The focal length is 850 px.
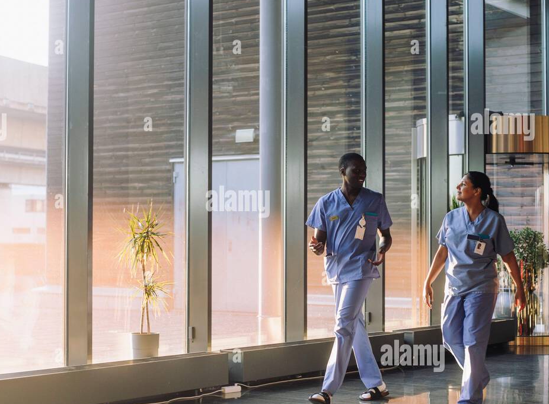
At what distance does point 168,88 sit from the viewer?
642cm

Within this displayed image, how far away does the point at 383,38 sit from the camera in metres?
8.45

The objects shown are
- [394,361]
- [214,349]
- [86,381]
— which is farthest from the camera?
[394,361]

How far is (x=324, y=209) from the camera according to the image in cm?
570

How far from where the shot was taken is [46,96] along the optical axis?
5540mm

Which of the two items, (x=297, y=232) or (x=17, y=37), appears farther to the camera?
(x=297, y=232)

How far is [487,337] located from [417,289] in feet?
12.9

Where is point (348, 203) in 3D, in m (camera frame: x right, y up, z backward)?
(0.50, -0.01, -5.69)

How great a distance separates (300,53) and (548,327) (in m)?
4.60

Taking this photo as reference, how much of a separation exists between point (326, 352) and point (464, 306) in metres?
2.07

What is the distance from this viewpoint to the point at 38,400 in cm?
485

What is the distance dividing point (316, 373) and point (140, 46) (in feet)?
9.96

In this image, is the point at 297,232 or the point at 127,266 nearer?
the point at 127,266

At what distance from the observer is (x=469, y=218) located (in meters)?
5.38

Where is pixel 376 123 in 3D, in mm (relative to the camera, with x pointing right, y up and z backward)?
(988, 767, -8353)

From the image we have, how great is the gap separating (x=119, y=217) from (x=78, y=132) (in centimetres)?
68

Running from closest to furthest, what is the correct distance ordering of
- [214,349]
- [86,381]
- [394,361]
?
1. [86,381]
2. [214,349]
3. [394,361]

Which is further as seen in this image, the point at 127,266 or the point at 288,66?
the point at 288,66

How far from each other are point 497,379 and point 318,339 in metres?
1.49

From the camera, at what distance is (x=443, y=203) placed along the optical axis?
9.42 meters

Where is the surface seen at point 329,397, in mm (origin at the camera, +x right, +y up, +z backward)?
(353, -1253, -5440)

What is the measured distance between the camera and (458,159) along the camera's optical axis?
31.7ft

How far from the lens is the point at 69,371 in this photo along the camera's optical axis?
507cm
